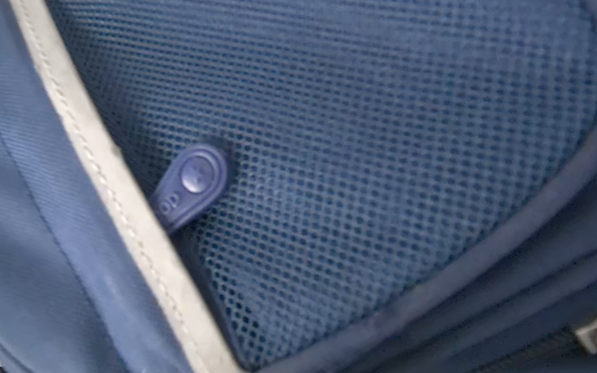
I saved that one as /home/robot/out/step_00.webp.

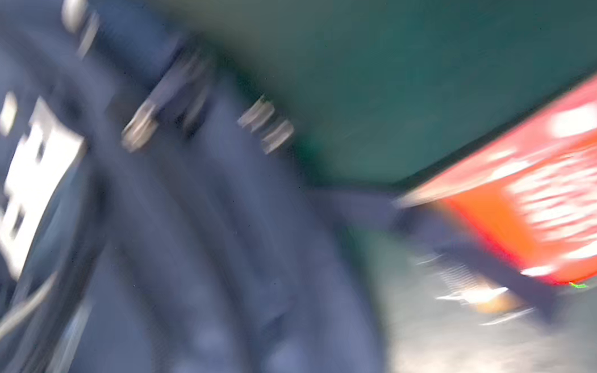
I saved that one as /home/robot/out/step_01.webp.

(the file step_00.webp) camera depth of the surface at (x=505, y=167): 8.1 cm
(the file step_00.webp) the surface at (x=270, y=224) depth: 8.5 cm
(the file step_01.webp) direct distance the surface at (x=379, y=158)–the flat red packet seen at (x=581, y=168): 9.4 cm
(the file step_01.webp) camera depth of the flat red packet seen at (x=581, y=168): 22.4 cm
